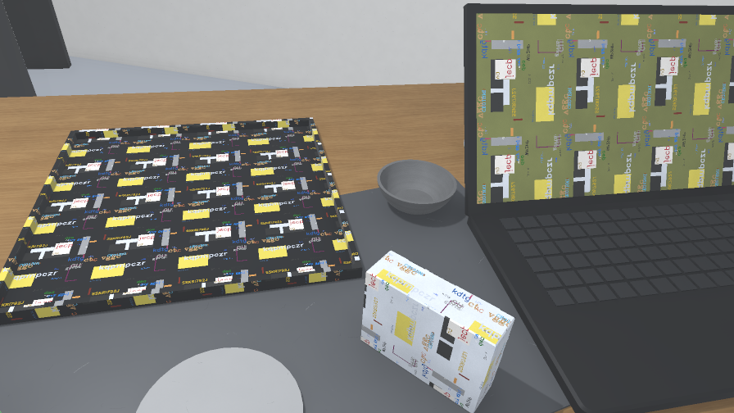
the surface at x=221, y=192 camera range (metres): 0.49
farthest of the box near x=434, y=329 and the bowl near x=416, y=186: bowl
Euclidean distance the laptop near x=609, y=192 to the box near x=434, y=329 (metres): 0.30
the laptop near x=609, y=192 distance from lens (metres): 0.50
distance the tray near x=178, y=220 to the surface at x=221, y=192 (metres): 0.05
